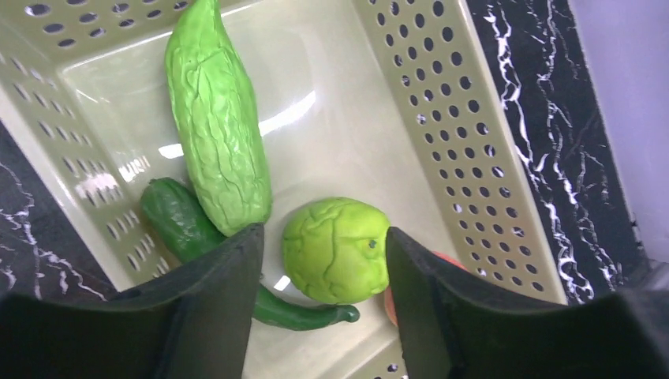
**Scanning the image column by column from right to left, which do you reach first, the green round fruit seen at (334, 249) or the light green cucumber? Return JSON.**
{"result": "the green round fruit"}

**Which way does the green round fruit seen at (334, 249) slide in the picture if it's pulled away from the light green cucumber, left or right? Return JSON.**
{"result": "right"}

